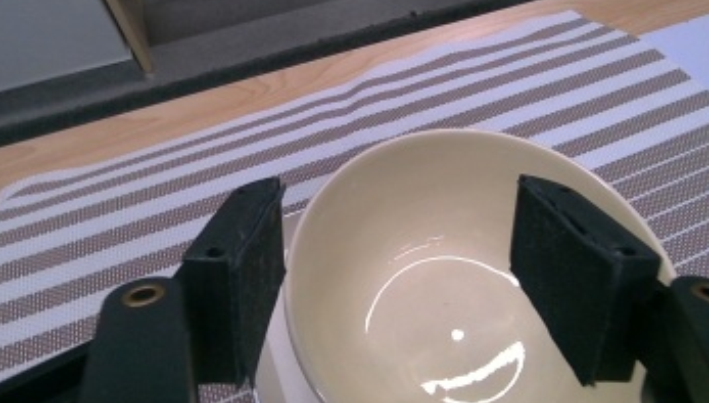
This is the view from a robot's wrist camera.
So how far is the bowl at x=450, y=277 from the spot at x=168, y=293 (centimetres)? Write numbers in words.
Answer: Sixteen centimetres
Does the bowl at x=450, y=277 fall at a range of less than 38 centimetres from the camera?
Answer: Yep
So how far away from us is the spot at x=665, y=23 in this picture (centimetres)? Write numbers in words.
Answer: Thirty-four centimetres
